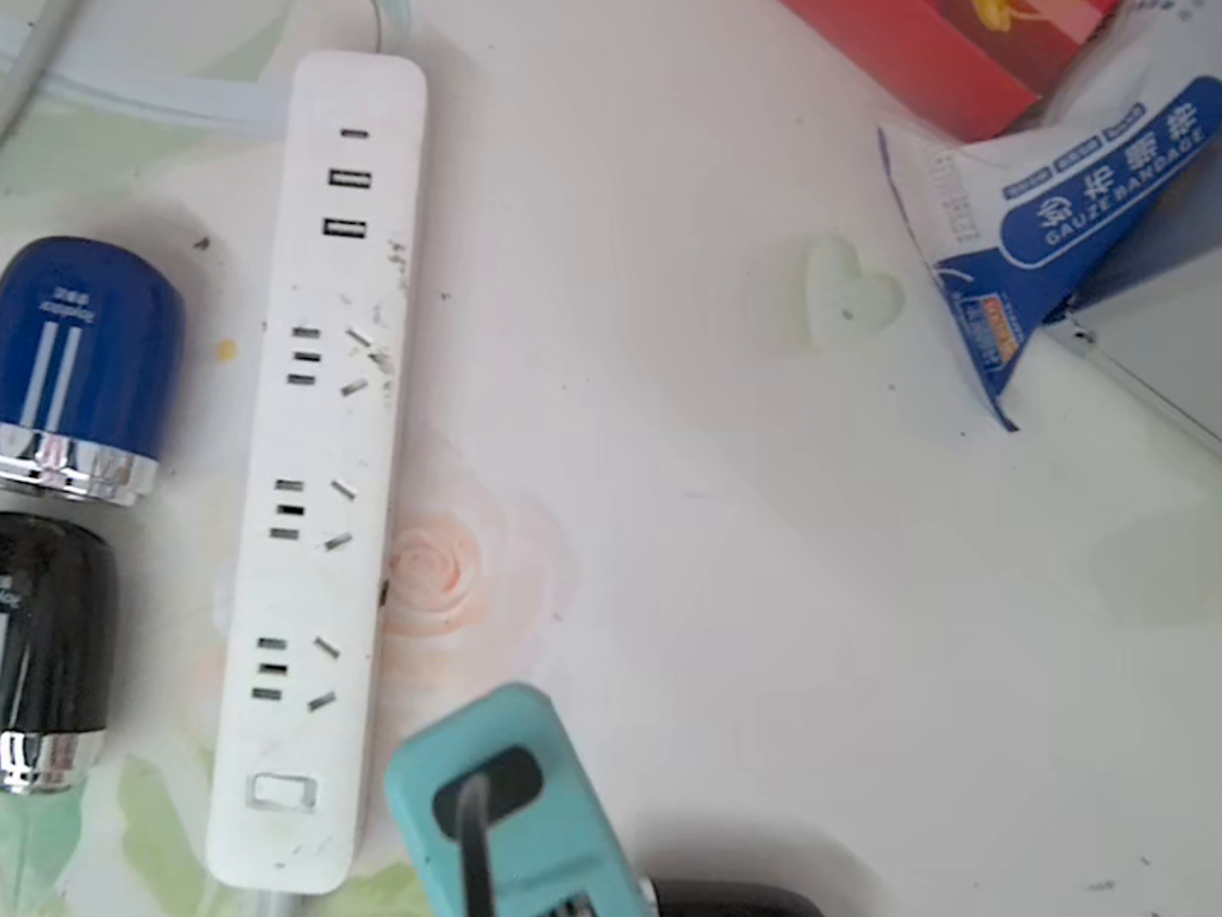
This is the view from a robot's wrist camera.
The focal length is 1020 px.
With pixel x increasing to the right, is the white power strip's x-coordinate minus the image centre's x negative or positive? negative
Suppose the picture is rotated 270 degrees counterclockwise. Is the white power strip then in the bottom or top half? top
